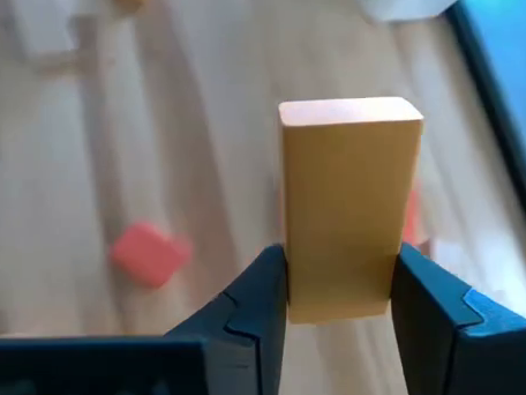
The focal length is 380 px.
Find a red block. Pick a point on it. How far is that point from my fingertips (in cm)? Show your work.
Where the fingertips would meet: at (335, 259), depth ≈ 10.9 cm
Red block: at (149, 254), depth ≈ 23.6 cm
Forward = object depth - fingertip depth = 23.6 - 10.9 = 12.7 cm
Right of the fingertips ≈ -10.5 cm
Down from the fingertips ≈ 1.9 cm
Straight-line distance = sqrt(forward^2 + right^2 + down^2) = sqrt(12.7^2 + (-10.5)^2 + 1.9^2) = 16.6 cm
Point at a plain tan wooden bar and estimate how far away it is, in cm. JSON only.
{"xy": [352, 136], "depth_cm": 7.7}
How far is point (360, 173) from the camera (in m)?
0.082
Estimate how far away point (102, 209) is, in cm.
25.0
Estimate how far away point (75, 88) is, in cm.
26.5
